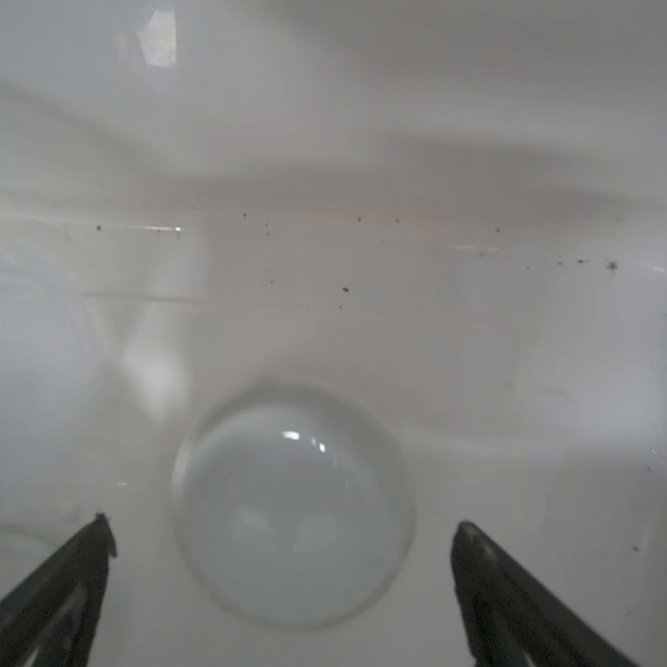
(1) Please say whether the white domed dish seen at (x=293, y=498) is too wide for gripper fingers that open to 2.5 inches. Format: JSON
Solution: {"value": true}
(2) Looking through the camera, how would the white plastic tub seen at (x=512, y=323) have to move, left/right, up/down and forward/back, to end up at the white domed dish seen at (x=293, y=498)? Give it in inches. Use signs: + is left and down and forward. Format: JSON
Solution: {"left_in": 2.7, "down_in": 2.1, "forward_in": 0.3}
